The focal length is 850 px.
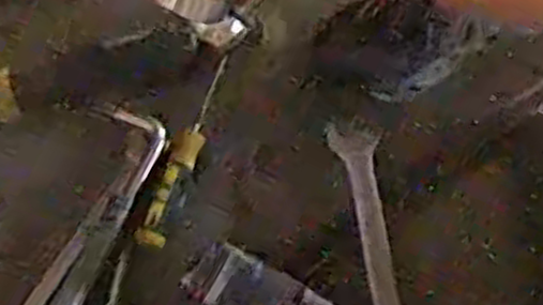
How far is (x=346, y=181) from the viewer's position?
2.439ft

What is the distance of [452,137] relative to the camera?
0.740 metres

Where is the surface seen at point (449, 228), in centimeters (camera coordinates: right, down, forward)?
(15.0, 6.4, 72.2)

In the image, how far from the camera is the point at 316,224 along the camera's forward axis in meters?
0.733

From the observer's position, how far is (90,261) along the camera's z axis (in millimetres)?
707

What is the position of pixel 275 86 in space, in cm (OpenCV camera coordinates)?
(0.4, -5.9, 75.7)

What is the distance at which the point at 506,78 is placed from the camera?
742mm

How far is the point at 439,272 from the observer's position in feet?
2.331

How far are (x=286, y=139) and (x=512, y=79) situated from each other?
201 millimetres

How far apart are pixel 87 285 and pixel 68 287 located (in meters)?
0.016

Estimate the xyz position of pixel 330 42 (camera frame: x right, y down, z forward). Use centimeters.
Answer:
(5.2, -9.8, 76.0)

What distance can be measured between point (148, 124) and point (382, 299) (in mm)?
253

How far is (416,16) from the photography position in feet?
2.489

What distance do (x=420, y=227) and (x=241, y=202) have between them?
0.506 feet

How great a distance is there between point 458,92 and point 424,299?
0.598 feet

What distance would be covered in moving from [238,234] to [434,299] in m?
0.172

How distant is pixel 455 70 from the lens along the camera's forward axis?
750mm

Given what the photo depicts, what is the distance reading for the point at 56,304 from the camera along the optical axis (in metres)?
0.692
